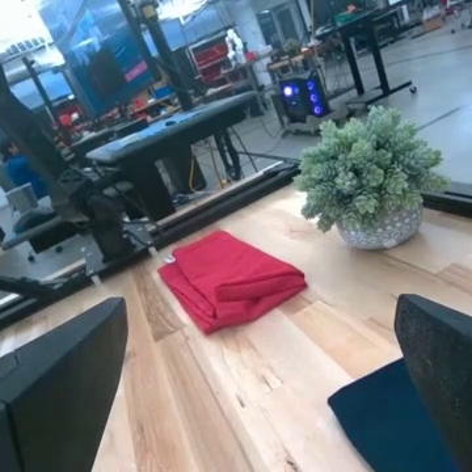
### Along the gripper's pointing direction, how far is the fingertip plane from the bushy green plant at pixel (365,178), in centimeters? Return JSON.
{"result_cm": 30.0}

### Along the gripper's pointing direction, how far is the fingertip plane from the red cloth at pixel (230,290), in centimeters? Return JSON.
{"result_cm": 31.7}

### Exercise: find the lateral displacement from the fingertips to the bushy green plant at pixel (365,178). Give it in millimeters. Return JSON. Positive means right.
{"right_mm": 124}

